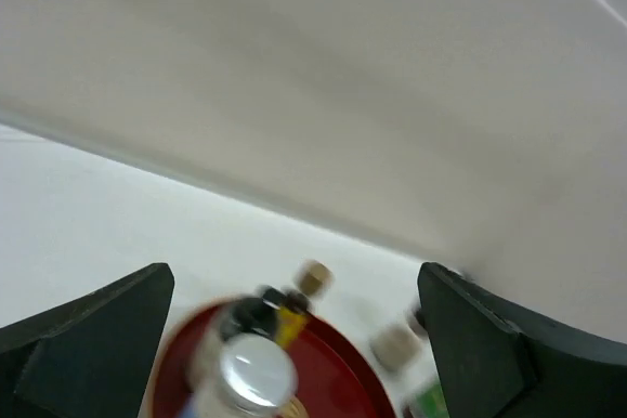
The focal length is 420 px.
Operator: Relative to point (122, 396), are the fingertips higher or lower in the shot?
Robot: Higher.
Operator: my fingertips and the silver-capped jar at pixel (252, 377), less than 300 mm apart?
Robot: Yes.
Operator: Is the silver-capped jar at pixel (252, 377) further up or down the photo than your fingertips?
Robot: Down.
